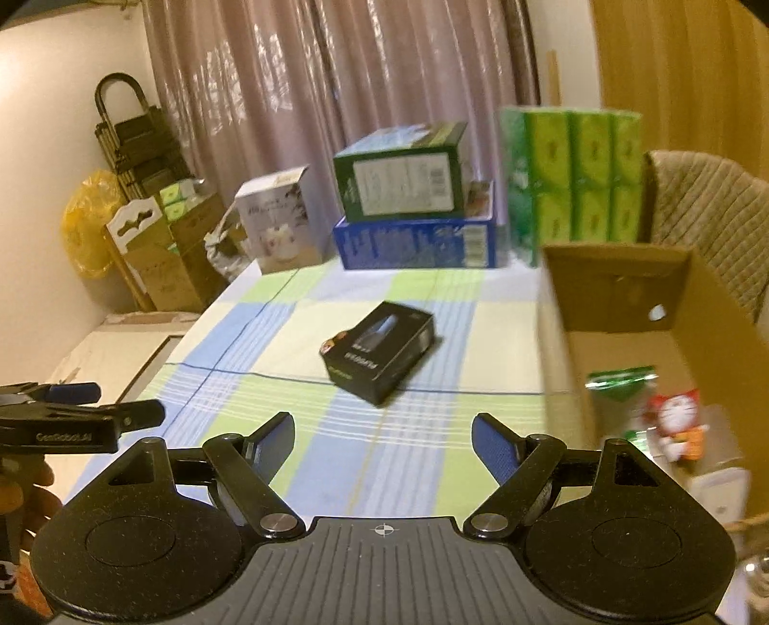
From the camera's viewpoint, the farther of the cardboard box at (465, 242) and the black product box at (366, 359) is the cardboard box.
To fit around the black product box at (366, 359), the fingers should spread 9 centimeters.
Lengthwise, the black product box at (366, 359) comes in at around 13 centimeters.
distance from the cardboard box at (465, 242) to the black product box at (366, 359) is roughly 29 centimeters
